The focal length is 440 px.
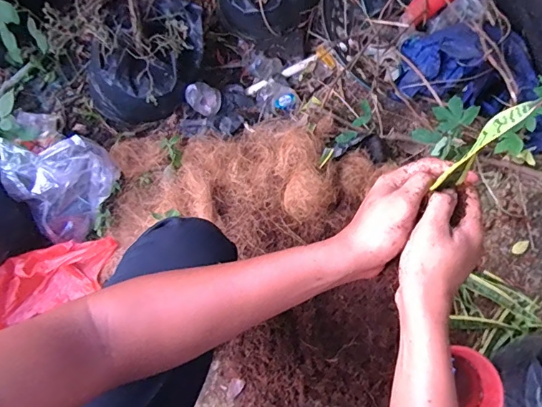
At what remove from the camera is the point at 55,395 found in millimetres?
344

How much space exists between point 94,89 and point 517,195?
1068mm

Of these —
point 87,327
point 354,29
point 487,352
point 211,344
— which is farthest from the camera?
point 354,29

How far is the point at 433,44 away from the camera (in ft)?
3.29

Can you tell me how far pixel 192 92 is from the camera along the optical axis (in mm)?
1079

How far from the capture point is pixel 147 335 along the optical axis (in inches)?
15.06

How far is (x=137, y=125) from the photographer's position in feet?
3.83

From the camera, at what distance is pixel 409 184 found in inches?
15.86

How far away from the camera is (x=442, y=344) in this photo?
36.5 centimetres

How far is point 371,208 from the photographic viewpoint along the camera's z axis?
412 millimetres

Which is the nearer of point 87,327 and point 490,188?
point 87,327

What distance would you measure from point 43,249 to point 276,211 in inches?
20.54

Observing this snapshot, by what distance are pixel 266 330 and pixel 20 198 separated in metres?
0.58

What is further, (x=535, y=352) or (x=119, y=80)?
(x=119, y=80)

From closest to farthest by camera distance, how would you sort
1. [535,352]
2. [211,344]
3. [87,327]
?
1. [87,327]
2. [211,344]
3. [535,352]

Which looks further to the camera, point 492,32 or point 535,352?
point 492,32

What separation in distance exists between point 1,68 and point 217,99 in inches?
23.16

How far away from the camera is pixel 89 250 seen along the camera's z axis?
39.24 inches

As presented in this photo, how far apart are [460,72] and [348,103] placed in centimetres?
27.8

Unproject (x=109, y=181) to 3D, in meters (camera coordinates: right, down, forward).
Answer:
(-0.377, -0.051, 1.034)

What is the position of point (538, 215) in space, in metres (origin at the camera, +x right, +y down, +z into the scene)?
(0.623, 0.027, 0.992)

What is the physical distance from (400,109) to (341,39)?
24.6 cm

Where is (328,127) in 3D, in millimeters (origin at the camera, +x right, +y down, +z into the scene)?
(142, -184, 1058)
